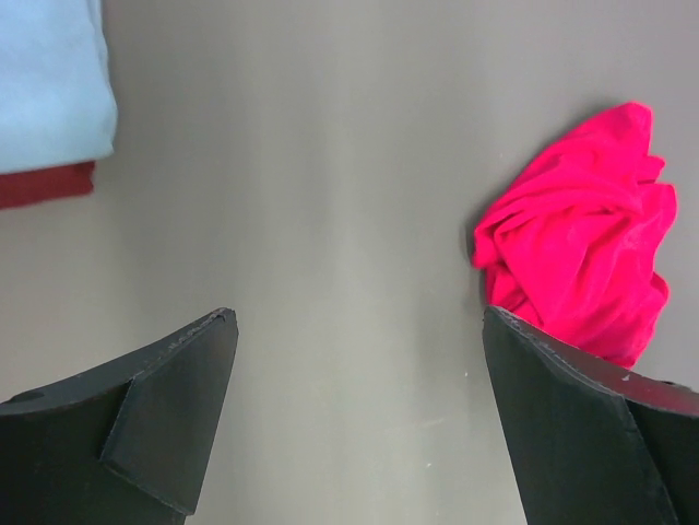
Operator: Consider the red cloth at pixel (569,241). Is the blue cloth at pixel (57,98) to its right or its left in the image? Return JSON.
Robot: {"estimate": "left"}
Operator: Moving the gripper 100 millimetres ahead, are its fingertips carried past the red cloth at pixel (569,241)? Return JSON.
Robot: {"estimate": false}
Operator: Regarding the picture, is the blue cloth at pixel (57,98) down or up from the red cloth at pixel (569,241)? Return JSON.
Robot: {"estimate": "up"}
